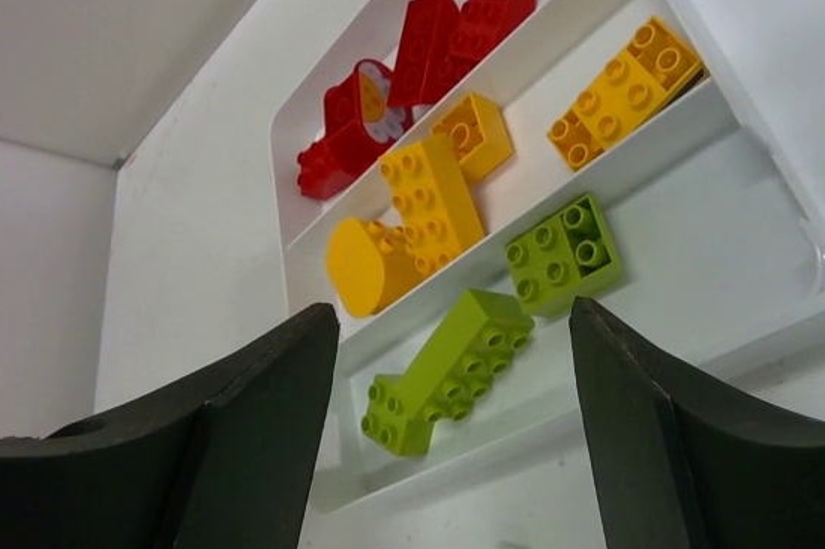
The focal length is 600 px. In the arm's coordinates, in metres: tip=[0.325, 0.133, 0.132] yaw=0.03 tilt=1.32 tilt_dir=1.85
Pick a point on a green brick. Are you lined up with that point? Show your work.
Green brick: at (566, 258)
Spot straight below the gripper: (659, 355)
Offset right in the image ≈ -0.024 m
Offset up in the image ≈ 0.038 m
Image right, in the arm's axes = (cos(yaw), sin(yaw)) = (cos(0.03), sin(0.03)) = (1.000, 0.030)
Image up, in the arm's axes = (-sin(yaw), cos(yaw)) = (-0.030, 1.000)
Move = offset right · image right + offset up · image up = -0.024 · (1.000, 0.030) + 0.038 · (-0.030, 1.000) = (-0.025, 0.037) m
Target = tip + move = (0.325, 0.133) + (-0.025, 0.037) = (0.300, 0.170) m
Distance to move = √((-0.025)² + 0.037²) = 0.045 m
Lined up (within 0.02 m)? 0.045 ≥ 0.02, so no
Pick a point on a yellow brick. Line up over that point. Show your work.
Yellow brick: at (432, 201)
Spot straight below the gripper: (659, 355)
Offset right in the image ≈ -0.081 m
Offset up in the image ≈ 0.073 m
Image right, in the arm's axes = (cos(yaw), sin(yaw)) = (cos(0.03), sin(0.03)) = (1.000, 0.030)
Image up, in the arm's axes = (-sin(yaw), cos(yaw)) = (-0.030, 1.000)
Move = offset right · image right + offset up · image up = -0.081 · (1.000, 0.030) + 0.073 · (-0.030, 1.000) = (-0.083, 0.071) m
Target = tip + move = (0.325, 0.133) + (-0.083, 0.071) = (0.242, 0.204) m
Distance to move = √((-0.083)² + 0.071²) = 0.109 m
Already lined up (within 0.02 m)? 0.109 ≥ 0.02, so no
